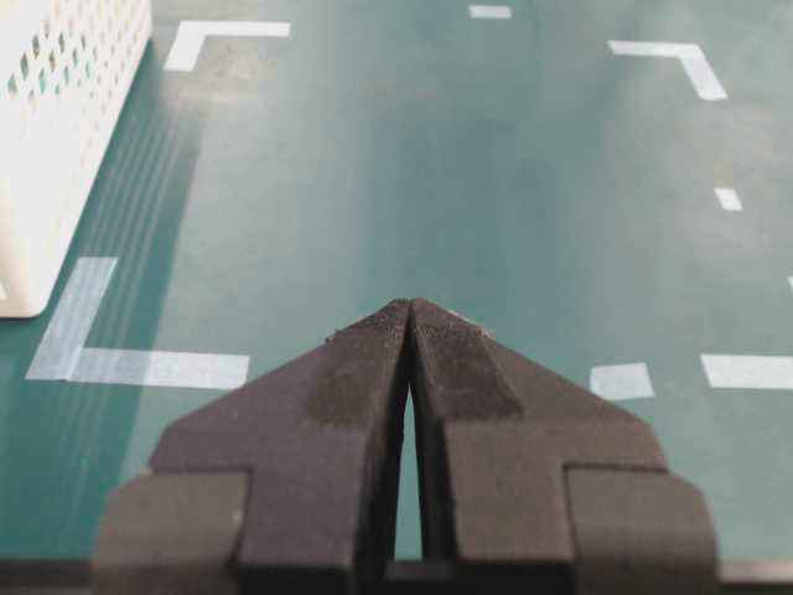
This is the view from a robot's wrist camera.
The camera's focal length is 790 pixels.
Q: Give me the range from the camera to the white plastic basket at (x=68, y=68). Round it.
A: 37 centimeters
